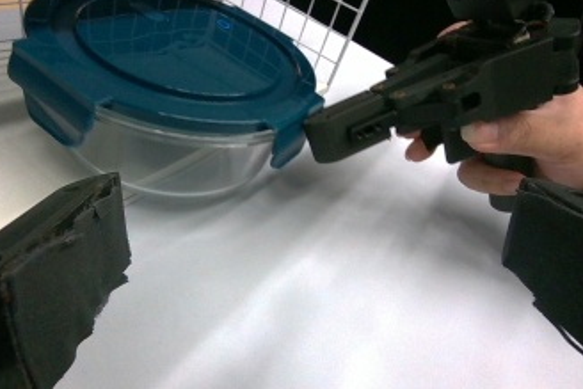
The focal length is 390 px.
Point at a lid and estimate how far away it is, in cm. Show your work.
Position in the image: (139, 48)
Edges: (12, 53), (313, 84)
Apparent size = √((313 − 12)² + (84 − 53)²) = 303 px
Real size ≈ 14.4 cm
Distance = focal length × real size ÷ apparent size = 390 × 14.4 ÷ 303 = 18.5 cm
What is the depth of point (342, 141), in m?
0.191
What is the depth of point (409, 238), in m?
0.275
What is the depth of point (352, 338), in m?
0.201
